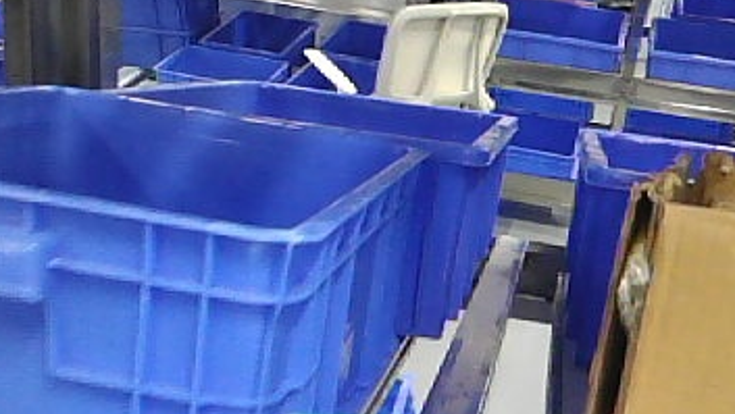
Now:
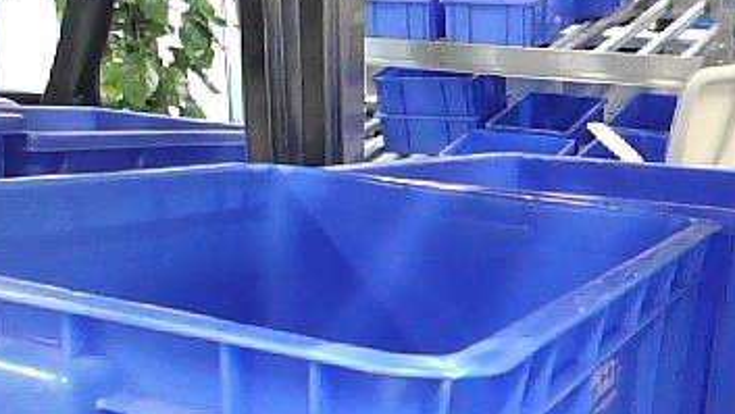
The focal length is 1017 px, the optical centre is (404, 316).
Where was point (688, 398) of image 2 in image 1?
[405, 284]
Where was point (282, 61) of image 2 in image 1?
out of view
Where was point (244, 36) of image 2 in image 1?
out of view
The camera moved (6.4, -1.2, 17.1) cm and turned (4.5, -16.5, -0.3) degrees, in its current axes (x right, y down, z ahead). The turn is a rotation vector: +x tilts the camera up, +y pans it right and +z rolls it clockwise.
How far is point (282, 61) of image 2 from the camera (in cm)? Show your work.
Same point in image 1: out of view, so can't triangulate
Depth by eye ~ 93.9 cm
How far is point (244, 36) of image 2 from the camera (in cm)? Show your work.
Same point in image 1: out of view, so can't triangulate
Depth by eye ~ 91.1 cm
